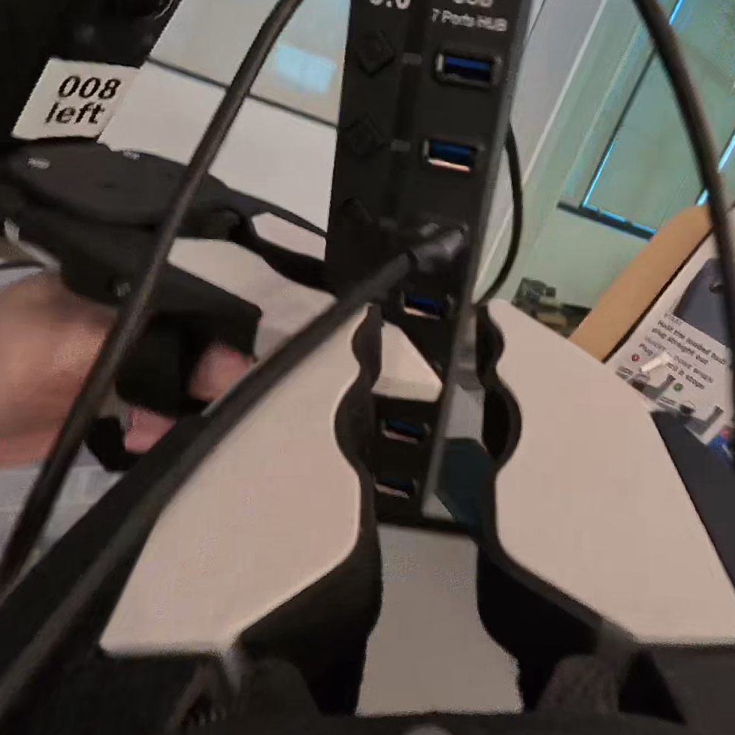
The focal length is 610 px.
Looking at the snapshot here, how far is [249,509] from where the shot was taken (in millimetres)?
82

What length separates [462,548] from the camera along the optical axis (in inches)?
20.36

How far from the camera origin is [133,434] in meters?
0.229

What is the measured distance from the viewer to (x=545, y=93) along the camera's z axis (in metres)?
3.181

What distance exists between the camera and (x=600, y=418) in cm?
9.1

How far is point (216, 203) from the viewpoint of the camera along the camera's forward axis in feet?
0.719

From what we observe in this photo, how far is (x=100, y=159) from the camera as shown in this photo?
0.216m

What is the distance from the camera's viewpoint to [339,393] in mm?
101
